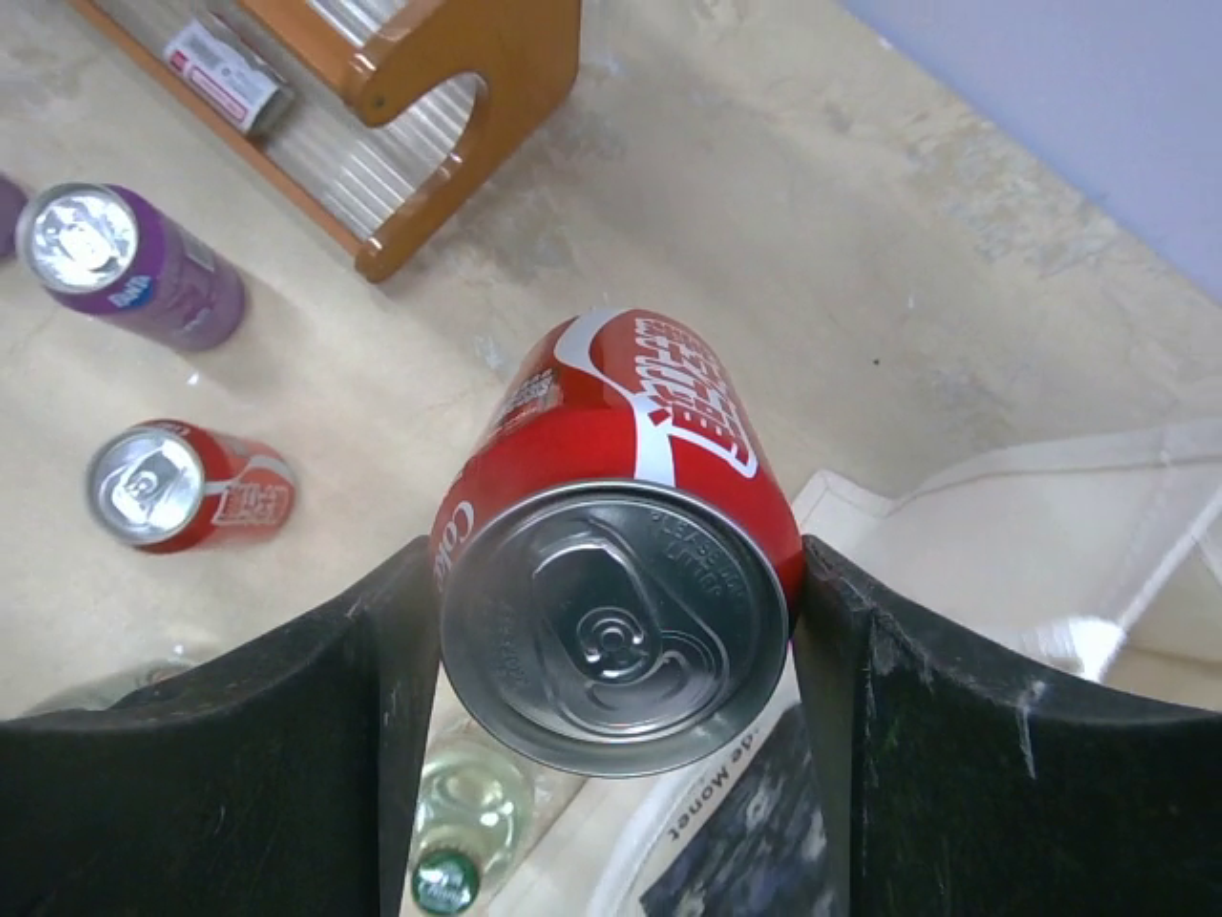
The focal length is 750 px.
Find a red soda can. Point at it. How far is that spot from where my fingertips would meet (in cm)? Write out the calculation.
Where the fingertips would meet: pixel (618, 548), depth ≈ 15.0 cm
Red soda can: pixel (176, 486), depth ≈ 34.8 cm
Forward = object depth - fingertip depth = 34.8 - 15.0 = 19.8 cm
Right of the fingertips ≈ -20.8 cm
Down from the fingertips ≈ -0.8 cm
Straight-line distance = sqrt(forward^2 + right^2 + down^2) = sqrt(19.8^2 + (-20.8)^2 + (-0.8)^2) = 28.7 cm
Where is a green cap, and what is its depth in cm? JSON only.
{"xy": [447, 874], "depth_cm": 29.4}
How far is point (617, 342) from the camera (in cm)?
17.2
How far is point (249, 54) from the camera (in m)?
0.459
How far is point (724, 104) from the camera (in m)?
0.507
